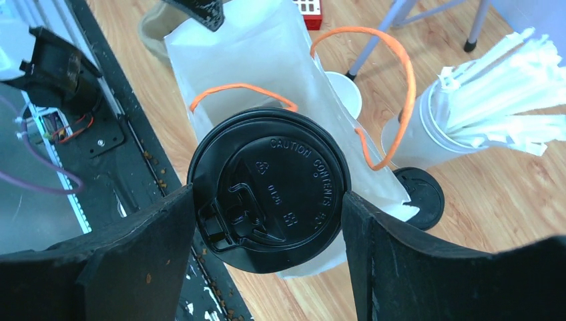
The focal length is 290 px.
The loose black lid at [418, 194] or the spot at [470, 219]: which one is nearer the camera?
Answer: loose black lid at [418, 194]
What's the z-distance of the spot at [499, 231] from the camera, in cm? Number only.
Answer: 47.8
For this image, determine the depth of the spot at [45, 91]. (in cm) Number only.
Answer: 37.0
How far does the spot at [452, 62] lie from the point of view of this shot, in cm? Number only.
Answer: 54.8
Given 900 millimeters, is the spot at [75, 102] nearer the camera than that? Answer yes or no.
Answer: Yes.
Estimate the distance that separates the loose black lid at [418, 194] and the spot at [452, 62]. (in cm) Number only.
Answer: 32.3
